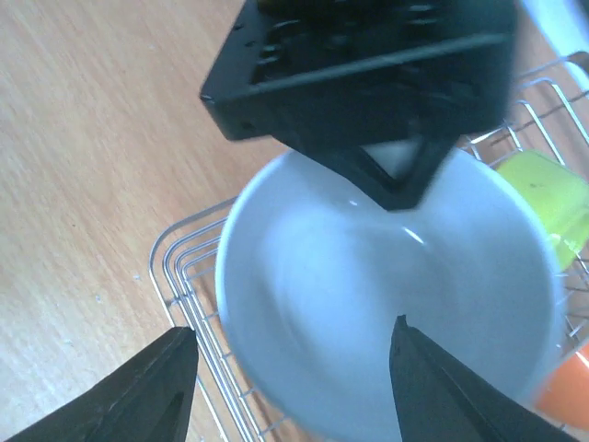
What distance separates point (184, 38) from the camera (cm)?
Depth: 32.3 cm.

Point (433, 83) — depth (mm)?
The depth is 68 mm.

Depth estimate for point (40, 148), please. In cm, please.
About 26.9 cm from the camera.

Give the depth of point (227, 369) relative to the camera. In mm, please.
The camera is 274 mm from point (227, 369).

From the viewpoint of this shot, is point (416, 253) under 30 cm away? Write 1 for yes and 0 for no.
1

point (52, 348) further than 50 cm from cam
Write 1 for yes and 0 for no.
0

